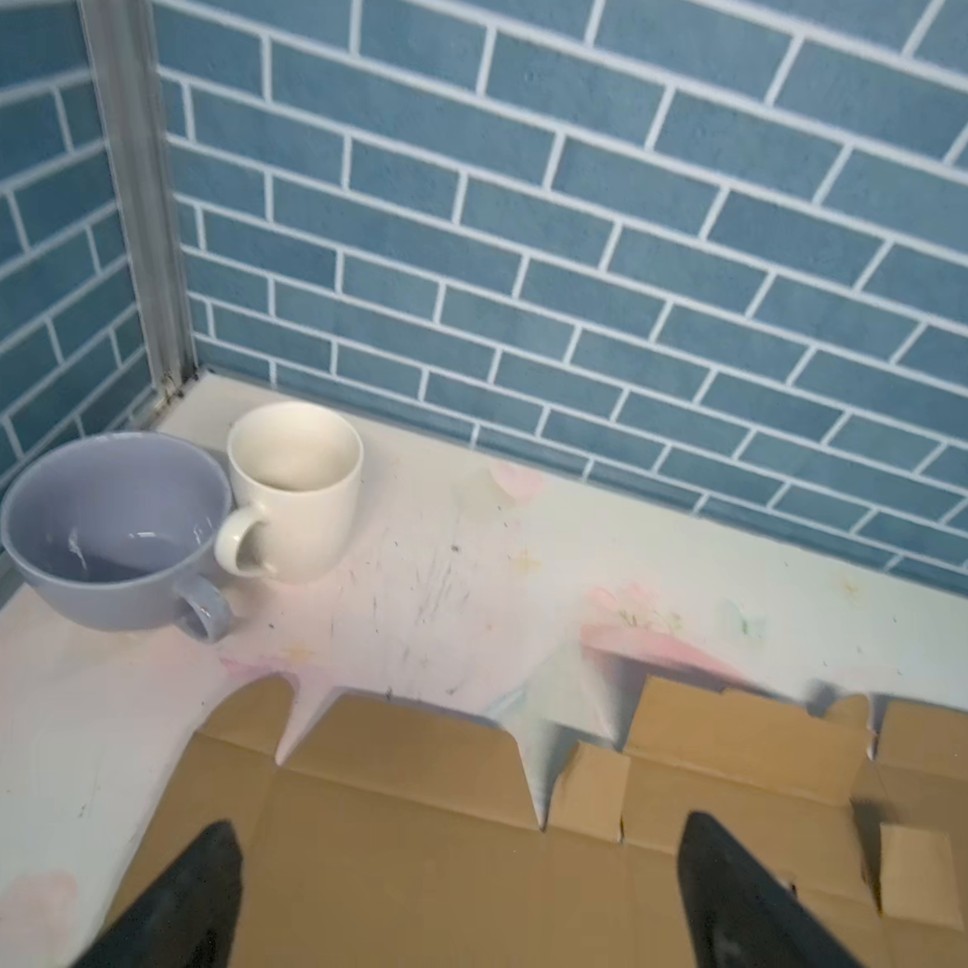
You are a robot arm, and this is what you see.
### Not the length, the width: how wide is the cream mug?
7.4cm.

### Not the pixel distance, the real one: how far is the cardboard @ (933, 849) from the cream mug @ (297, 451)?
48.4cm.

